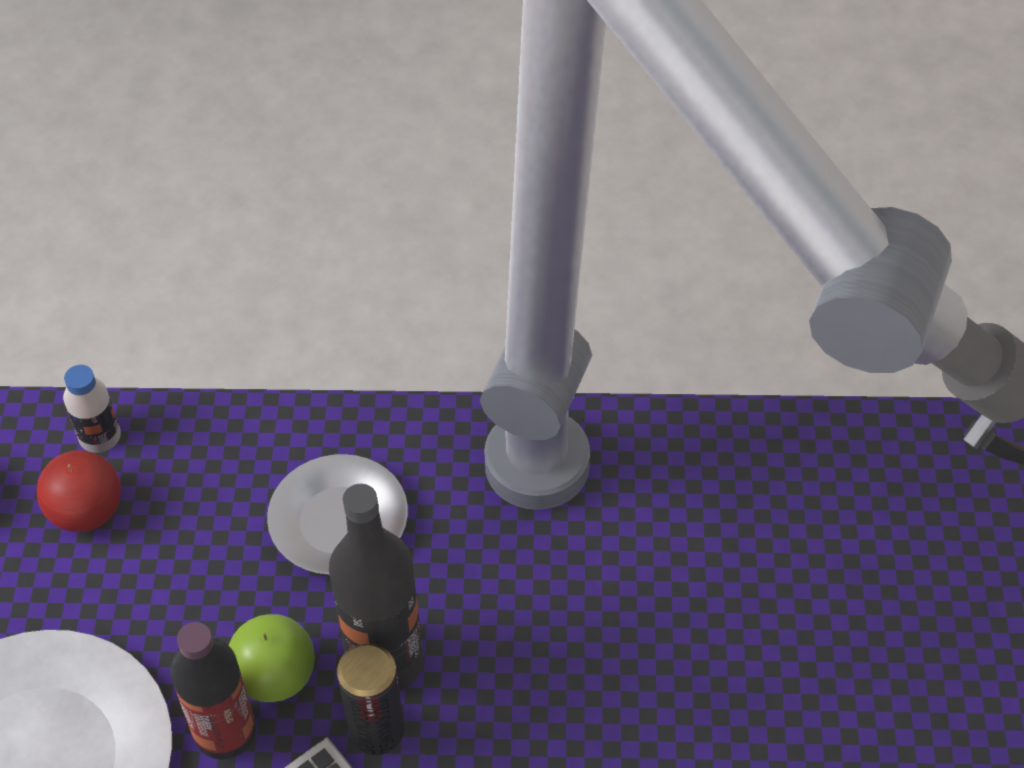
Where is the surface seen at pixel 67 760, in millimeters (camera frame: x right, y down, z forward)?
(-424, 359, 1763)

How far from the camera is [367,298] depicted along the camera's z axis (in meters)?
3.152

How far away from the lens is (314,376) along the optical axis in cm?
305.8

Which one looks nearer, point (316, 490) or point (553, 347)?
point (553, 347)

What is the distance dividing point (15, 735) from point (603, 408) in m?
0.690

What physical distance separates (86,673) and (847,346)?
2.822 ft

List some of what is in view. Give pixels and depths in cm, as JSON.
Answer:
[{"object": "bottle", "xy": [90, 410], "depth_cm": 191.1}, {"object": "plate", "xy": [319, 507], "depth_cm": 192.3}]

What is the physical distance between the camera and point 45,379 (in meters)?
3.063

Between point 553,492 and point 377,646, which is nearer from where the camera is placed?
point 377,646

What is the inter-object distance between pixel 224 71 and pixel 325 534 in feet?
5.801

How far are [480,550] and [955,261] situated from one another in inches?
61.31

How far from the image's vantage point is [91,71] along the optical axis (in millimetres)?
3477

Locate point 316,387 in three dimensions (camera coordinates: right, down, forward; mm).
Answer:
(-322, 6, 3045)

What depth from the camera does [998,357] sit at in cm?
144.1

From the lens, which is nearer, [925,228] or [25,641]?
[925,228]

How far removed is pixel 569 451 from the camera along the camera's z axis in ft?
6.306

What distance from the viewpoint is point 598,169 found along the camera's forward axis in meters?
3.314

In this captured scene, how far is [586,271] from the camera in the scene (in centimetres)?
317.8
